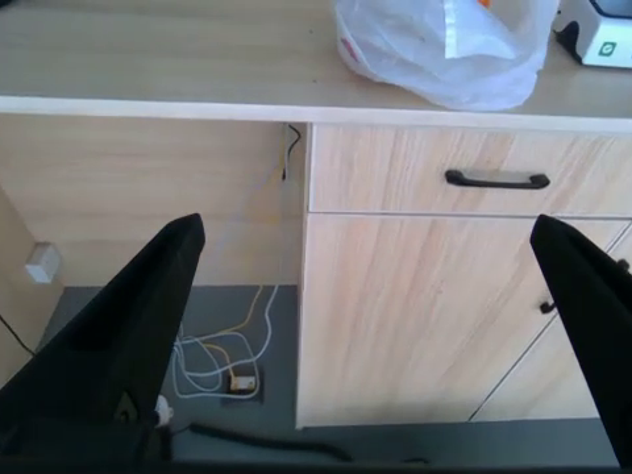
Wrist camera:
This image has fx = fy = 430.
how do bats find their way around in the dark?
Most bats use echolocation, making calls and listening for the echoes.
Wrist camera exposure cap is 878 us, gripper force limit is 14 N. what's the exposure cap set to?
878 us
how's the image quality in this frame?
Slightly soft and low-res
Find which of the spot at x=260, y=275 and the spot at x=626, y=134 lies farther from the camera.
I think the spot at x=260, y=275.
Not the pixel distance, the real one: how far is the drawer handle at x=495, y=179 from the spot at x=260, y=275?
It comes to 95.7 centimeters.
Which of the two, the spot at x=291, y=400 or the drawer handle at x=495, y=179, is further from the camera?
The spot at x=291, y=400 is deeper.
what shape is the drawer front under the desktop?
It's a wide, flat rectangle.
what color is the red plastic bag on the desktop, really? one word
White
